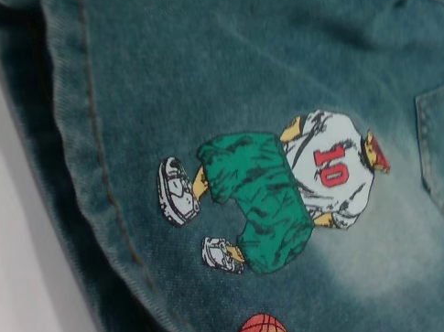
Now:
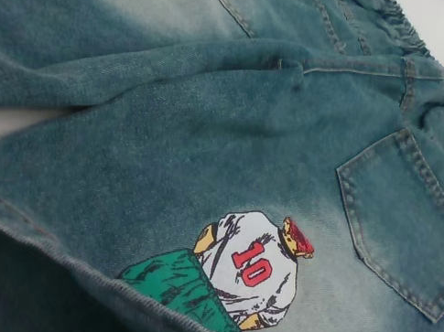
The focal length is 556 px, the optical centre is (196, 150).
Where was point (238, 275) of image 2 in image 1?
[317, 173]
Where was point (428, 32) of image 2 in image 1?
out of view
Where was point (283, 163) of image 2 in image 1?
[367, 78]
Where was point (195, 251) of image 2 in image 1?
[281, 138]
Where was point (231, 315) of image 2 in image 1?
[307, 208]
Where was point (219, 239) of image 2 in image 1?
[304, 132]
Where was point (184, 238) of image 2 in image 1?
[274, 122]
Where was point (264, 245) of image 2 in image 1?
[345, 150]
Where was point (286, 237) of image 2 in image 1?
[368, 147]
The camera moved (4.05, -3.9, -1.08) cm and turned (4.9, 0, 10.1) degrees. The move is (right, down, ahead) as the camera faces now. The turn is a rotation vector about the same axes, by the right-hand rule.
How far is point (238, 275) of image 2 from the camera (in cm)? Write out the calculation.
In image 1: (317, 173)
Lens distortion: small
Corrected for the turn = (317, 173) rotated by (-4.9, 0, -10.1) degrees = (324, 199)
Shift in x = 324 - 238 = 86 px
Pixels from centre = 324 - 196 = 128 px
Depth = (focal length × move right - pixels from centre × move ahead) / shift = (556 × 4.05 - 128 × (-1.08)) / 86 = (2251.8 - (-138.24)) / 86 = 2390.04 / 86 = 27.8 cm
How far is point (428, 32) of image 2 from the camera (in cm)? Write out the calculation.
In image 1: out of view, so can't triangulate
Depth by eye ≈ 63.5 cm
